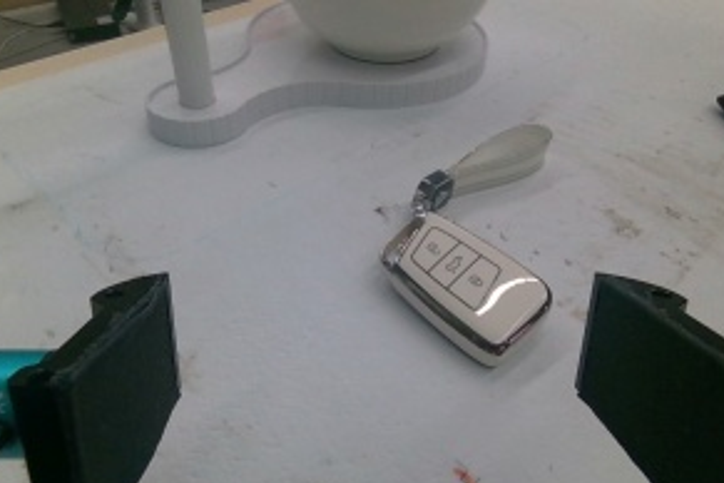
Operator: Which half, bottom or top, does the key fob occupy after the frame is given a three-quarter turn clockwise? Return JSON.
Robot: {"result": "top"}
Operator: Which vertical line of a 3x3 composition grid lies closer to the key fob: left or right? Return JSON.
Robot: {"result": "right"}
